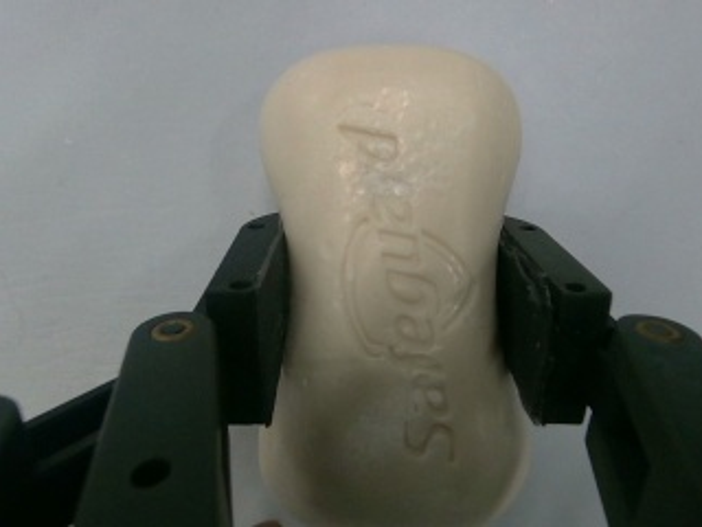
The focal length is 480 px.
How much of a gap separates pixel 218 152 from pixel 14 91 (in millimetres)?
50

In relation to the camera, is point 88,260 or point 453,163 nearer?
point 453,163

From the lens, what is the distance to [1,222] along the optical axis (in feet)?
0.368

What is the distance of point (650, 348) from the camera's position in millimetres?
64

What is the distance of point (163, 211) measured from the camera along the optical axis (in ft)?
0.370

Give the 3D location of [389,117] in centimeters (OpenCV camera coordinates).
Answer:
(0.6, -2.3, 7.6)

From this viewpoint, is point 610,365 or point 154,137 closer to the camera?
point 610,365

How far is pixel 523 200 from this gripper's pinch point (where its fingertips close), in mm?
37

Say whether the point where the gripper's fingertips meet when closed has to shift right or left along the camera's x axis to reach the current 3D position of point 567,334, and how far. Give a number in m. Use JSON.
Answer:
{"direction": "right", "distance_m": 0.026}

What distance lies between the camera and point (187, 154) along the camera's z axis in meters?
0.113

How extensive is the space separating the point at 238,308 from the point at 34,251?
0.072 meters

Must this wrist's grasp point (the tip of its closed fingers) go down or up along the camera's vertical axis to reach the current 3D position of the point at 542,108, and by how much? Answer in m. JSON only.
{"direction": "up", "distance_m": 0.033}

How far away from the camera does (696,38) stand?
0.116 meters

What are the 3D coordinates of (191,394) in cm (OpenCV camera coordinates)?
(-1.9, 1.6, 5.8)

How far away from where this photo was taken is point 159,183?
0.371 feet

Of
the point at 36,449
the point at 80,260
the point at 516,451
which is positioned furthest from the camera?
the point at 80,260

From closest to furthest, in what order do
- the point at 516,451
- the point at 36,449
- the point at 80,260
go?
the point at 36,449, the point at 516,451, the point at 80,260

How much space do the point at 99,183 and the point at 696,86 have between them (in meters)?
0.147

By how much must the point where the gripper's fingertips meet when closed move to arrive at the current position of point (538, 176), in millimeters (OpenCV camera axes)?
(39, -16, 7)

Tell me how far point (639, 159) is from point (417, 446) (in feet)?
0.298

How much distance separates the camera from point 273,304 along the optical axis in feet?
0.259

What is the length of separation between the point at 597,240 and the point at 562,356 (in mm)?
55

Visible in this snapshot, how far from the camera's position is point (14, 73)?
0.371 ft

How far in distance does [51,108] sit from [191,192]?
39mm

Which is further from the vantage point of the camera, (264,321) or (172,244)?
(172,244)

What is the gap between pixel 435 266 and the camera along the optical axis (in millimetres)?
75

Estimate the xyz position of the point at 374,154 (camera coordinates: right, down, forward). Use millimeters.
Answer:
(4, -17, 76)
